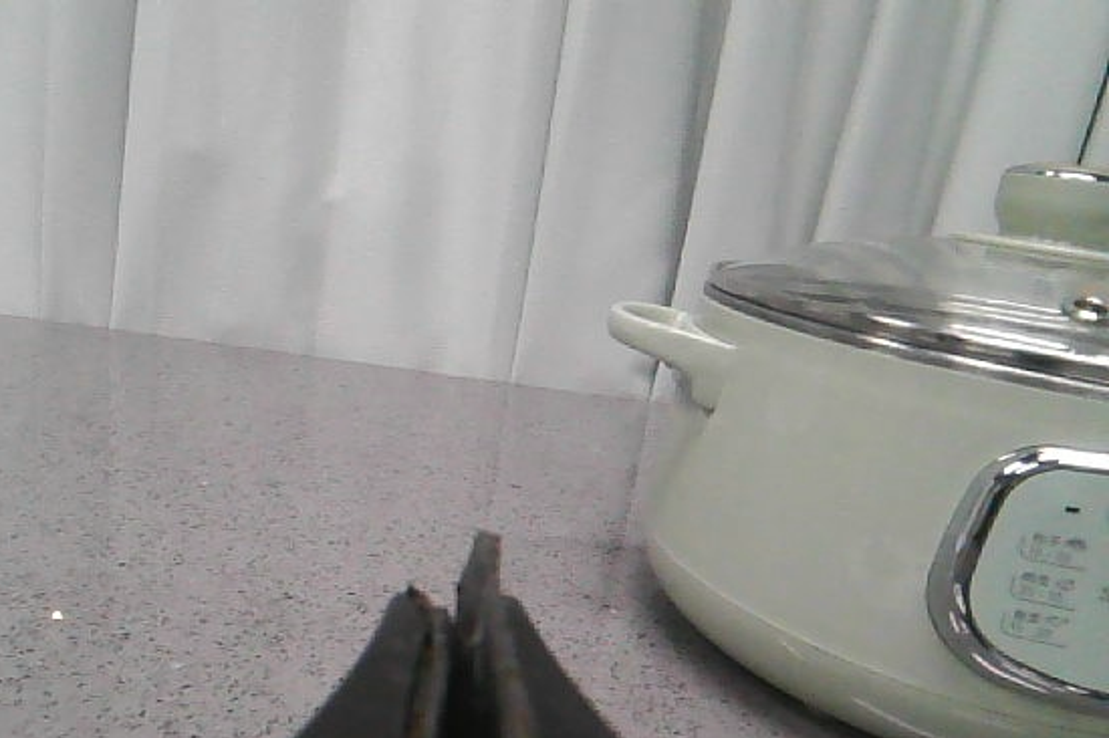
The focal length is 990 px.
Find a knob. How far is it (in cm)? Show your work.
Position in the image: (1053, 200)
Edges: (1049, 239), (1062, 165)
Size in the image = √((1062 - 1049)² + (239 - 165)²) = 75 px
Actual size ≈ 2.5 cm
Distance = focal length · actual size / size in the image = 990 · 2.5 / 75 = 33.0 cm
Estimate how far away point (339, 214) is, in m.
0.759
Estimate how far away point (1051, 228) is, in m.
0.352
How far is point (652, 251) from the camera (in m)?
0.769
